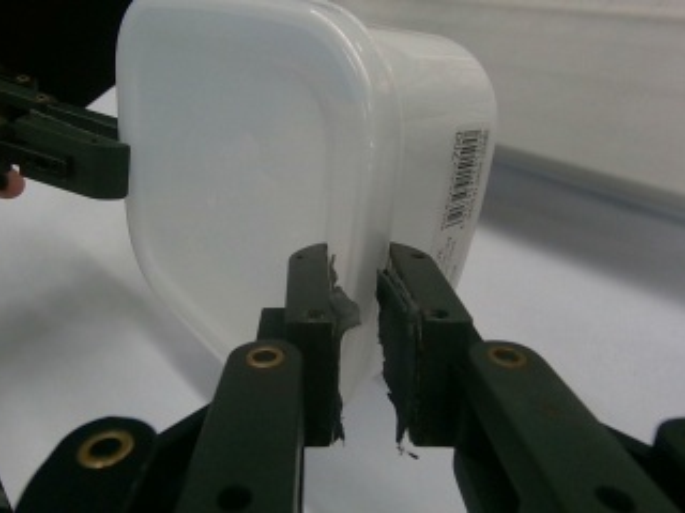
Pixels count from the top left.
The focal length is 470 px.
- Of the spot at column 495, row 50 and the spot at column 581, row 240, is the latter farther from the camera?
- no
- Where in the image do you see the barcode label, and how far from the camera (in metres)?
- column 463, row 176, 0.142 m
